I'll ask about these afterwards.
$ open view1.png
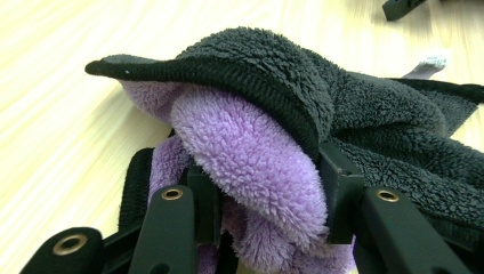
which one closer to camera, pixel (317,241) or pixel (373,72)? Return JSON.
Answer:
{"result": "pixel (317,241)"}
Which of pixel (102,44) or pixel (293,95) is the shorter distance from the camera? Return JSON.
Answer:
{"result": "pixel (293,95)"}
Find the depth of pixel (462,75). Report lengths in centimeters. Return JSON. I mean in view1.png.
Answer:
{"result_cm": 20.8}
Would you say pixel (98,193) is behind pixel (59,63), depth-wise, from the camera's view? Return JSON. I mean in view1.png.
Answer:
{"result": false}
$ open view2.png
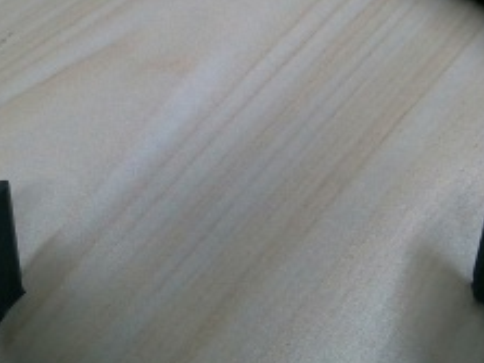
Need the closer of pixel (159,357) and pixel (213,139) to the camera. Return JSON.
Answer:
{"result": "pixel (159,357)"}
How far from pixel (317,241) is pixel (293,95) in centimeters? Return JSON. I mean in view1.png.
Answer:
{"result_cm": 4.5}
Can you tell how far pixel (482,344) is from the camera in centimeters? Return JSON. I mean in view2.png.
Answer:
{"result_cm": 9.9}
